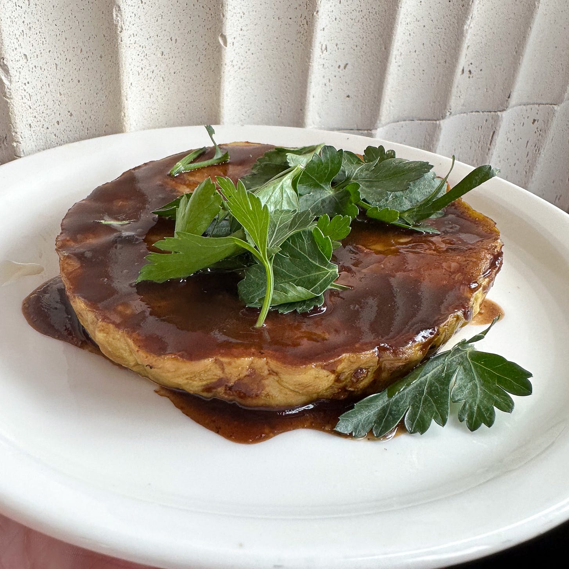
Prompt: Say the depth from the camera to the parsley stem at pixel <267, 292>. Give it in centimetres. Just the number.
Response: 25

